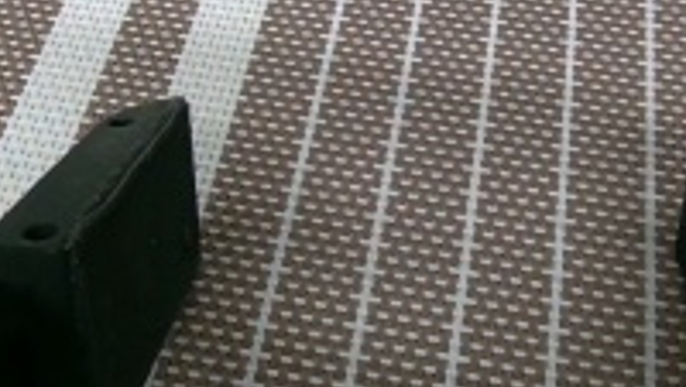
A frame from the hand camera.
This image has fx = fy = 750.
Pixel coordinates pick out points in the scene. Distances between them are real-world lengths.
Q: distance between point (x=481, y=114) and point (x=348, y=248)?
2.9 centimeters
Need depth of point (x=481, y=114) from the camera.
11.3 centimeters
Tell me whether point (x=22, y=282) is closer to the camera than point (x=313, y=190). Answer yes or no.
yes
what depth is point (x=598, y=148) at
11.0 centimeters
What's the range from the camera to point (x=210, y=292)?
10.4 centimeters
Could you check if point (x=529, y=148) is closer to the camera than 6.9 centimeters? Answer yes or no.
no
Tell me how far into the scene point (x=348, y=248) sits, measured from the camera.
10.6 centimeters
